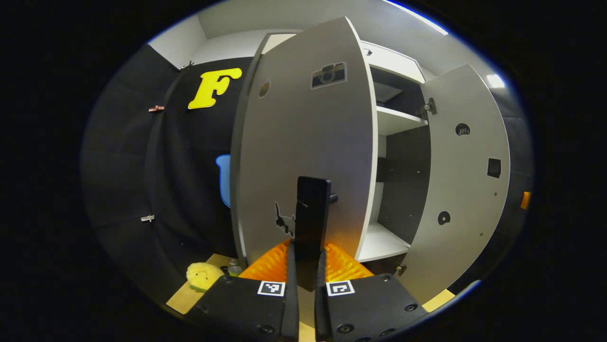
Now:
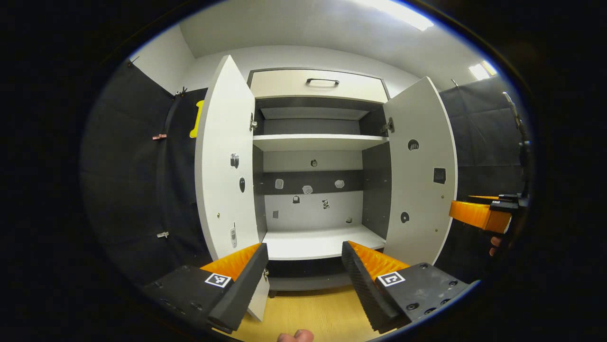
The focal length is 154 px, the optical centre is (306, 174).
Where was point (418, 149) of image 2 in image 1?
[469, 135]
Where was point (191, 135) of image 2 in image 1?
[191, 106]
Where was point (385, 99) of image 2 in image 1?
[422, 80]
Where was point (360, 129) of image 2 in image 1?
hidden
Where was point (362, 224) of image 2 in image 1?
[379, 223]
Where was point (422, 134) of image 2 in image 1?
[471, 119]
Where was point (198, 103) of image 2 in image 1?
[203, 75]
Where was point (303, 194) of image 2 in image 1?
hidden
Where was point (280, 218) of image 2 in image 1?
hidden
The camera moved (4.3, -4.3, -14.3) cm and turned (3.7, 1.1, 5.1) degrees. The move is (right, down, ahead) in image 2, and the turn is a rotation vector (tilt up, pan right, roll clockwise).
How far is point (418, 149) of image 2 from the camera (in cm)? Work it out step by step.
Match in image 1: (469, 135)
Lens distortion: too large to triangulate
Estimated depth ≈ 33.1 cm
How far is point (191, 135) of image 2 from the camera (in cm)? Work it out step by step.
Match in image 1: (191, 106)
Lens distortion: too large to triangulate
Estimated depth ≈ 72.6 cm
